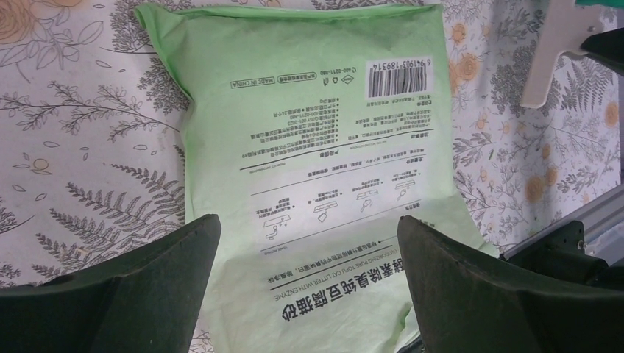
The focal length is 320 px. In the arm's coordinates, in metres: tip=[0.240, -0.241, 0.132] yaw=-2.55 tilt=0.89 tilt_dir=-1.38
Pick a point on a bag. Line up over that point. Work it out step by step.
Bag: pixel (317, 134)
Spot straight below the gripper: (251, 195)
Error right in the picture ≈ 0.051 m
Error up in the picture ≈ 0.048 m
Picture right, in the arm's axes = (cos(yaw), sin(yaw)) = (cos(-2.55), sin(-2.55)) = (-0.830, -0.558)
Picture up, in the arm's axes = (-sin(yaw), cos(yaw)) = (0.558, -0.830)
Move = error right * picture right + error up * picture up = 0.051 * (-0.830, -0.558) + 0.048 * (0.558, -0.830) = (-0.016, -0.068) m
New position = tip + move = (0.240, -0.241) + (-0.016, -0.068) = (0.224, -0.309) m
Distance to move = sqrt((-0.016)^2 + (-0.068)^2) = 0.070 m
Lined up before the move (within 0.02 m)? 0.070 >= 0.02, so no
